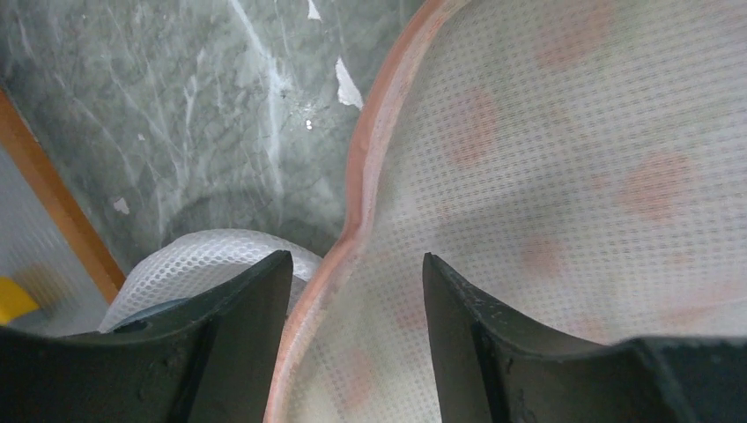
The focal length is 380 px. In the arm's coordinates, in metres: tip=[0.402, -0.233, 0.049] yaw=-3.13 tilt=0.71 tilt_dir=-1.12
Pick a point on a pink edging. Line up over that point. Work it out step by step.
Pink edging: at (377, 121)
Going straight down, the gripper lands at: (361, 254)
Error right in the image: about 0.004 m
Error up in the image: about 0.052 m
Image right, in the arm's axes = (cos(yaw), sin(yaw)) = (cos(-3.13), sin(-3.13)) = (-1.000, -0.012)
Image up, in the arm's axes = (-sin(yaw), cos(yaw)) = (0.012, -1.000)
Move = error right * image right + error up * image up = 0.004 * (-1.000, -0.012) + 0.052 * (0.012, -1.000) = (-0.003, -0.052) m
New position = tip + move = (0.402, -0.233) + (-0.003, -0.052) = (0.399, -0.285) m
Length of the move = sqrt((-0.003)^2 + (-0.052)^2) = 0.052 m
Already lined up (within 0.02 m)? 0.052 >= 0.02, so no
